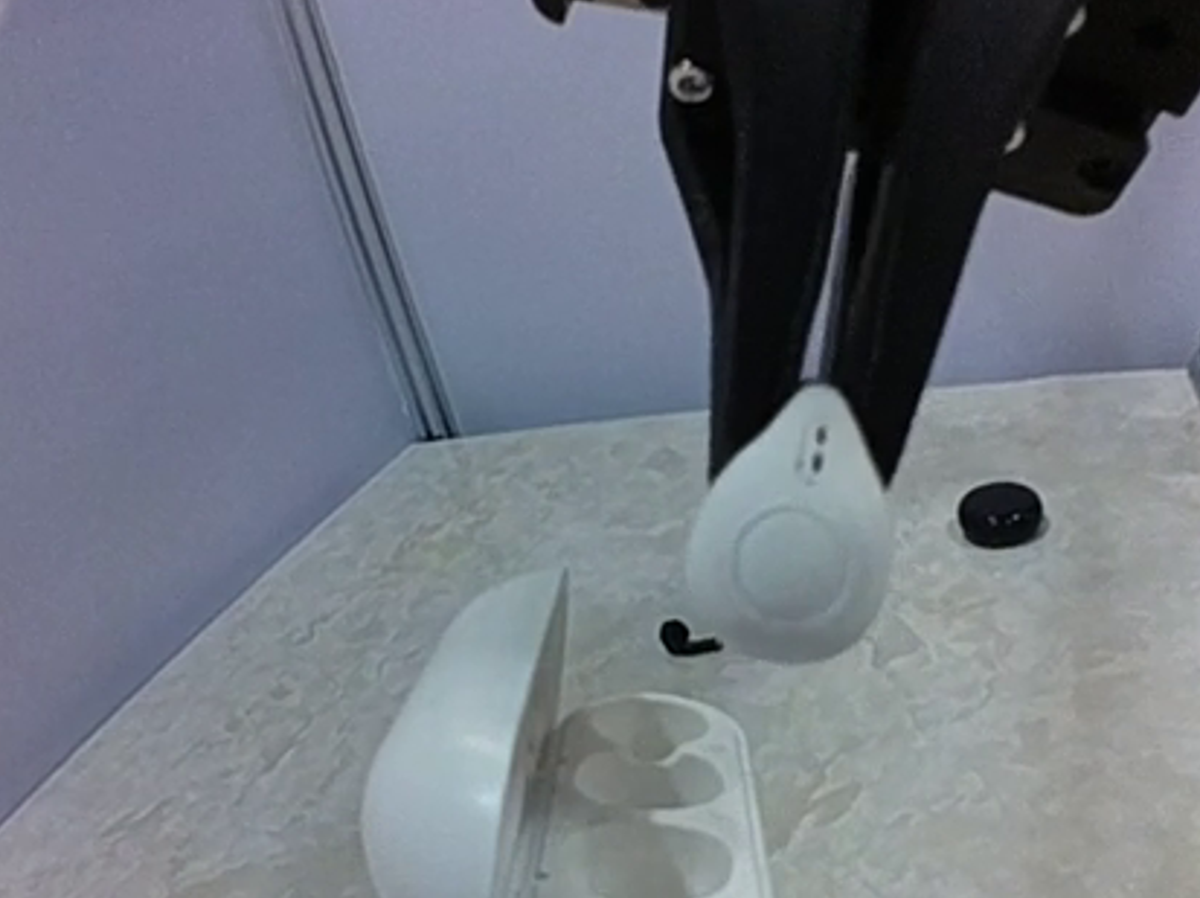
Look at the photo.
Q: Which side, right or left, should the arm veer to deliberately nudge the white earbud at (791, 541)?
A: right
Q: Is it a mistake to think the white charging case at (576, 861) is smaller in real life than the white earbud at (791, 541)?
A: yes
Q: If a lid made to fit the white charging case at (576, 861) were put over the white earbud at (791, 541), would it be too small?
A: no
